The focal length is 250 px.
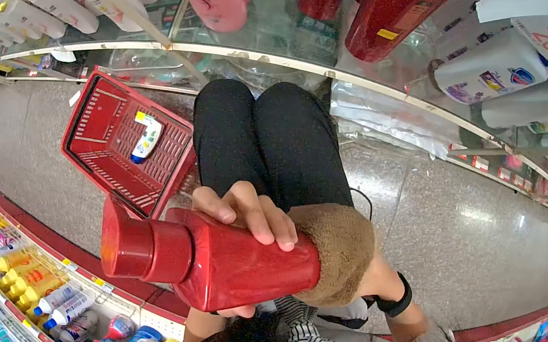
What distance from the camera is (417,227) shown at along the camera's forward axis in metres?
0.785

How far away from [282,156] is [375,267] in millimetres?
242

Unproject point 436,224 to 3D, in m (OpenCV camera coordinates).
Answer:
(0.619, 0.198, 0.779)

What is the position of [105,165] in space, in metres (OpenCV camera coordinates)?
(-0.580, -0.018, 0.718)

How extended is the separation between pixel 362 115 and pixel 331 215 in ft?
1.117

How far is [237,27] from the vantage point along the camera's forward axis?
31.4 centimetres

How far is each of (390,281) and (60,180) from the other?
1198 mm

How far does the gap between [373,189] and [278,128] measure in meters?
0.509

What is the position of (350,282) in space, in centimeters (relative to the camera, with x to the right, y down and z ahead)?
(8.1, 11.4, 22.9)

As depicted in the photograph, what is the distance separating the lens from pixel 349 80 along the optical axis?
33.6 centimetres

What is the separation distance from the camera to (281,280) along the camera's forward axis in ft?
0.560

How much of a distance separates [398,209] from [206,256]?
819 millimetres

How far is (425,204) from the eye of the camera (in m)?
0.778

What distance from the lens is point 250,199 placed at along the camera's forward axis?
0.567ft

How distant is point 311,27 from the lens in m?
0.548

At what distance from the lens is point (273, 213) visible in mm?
185

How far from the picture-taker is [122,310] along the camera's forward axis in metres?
0.620
